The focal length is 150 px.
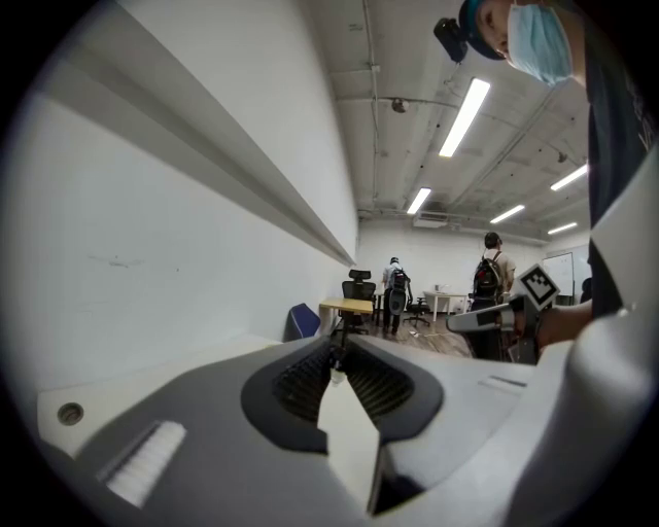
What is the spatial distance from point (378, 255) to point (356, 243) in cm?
87.2

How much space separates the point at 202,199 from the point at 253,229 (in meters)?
0.283

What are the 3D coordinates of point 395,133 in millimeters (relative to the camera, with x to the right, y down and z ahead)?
(1038, -2089, 1979)

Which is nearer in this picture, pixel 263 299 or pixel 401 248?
pixel 263 299

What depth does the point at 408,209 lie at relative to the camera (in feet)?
13.464

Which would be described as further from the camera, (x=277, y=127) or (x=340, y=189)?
(x=340, y=189)

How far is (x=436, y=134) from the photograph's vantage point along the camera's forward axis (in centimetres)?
187.2

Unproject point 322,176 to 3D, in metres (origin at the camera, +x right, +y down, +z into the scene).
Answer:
(-0.068, -0.659, 1.103)

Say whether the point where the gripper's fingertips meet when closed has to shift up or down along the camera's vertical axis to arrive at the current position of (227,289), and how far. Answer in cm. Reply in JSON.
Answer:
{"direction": "down", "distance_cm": 5.7}

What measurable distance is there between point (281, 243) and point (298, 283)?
0.402 metres

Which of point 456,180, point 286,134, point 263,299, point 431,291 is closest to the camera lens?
point 286,134

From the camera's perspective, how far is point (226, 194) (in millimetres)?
493

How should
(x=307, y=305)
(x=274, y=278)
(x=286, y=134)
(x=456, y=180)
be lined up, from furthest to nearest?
(x=456, y=180), (x=307, y=305), (x=274, y=278), (x=286, y=134)

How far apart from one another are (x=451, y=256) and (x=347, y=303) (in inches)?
181.41

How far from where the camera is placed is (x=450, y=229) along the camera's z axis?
4550 millimetres

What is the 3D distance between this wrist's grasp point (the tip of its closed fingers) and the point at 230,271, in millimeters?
610

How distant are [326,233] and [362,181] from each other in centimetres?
239.7

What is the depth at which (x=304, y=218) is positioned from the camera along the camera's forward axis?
3.767 ft

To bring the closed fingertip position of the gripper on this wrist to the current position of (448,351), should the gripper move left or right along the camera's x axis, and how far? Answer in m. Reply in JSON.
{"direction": "right", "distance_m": 1.819}

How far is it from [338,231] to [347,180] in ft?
3.577

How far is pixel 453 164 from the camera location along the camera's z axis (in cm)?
242.2

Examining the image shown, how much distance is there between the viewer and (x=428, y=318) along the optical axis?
387.2cm

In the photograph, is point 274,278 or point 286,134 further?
point 274,278

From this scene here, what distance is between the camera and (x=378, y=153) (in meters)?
2.509

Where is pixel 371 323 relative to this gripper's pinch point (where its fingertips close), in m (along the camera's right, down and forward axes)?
(0.915, 1.395, 3.320)

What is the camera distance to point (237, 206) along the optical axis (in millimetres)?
559

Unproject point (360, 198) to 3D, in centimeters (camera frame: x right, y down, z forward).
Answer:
(77.3, -169.6, 390.0)
